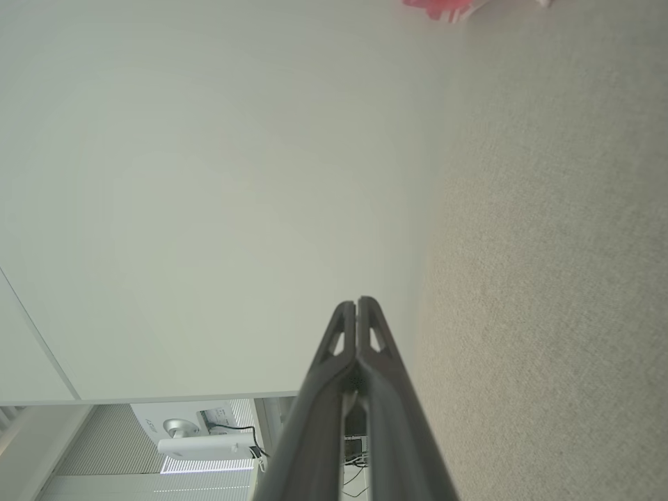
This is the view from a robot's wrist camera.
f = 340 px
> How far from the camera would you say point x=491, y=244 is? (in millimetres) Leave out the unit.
270
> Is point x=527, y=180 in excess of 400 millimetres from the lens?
No.
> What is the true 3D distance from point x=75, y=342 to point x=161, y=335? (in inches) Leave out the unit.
8.4
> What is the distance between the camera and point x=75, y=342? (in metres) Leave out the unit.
0.834
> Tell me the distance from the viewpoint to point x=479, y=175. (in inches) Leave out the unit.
11.6
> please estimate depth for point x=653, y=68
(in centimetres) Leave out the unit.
12.5
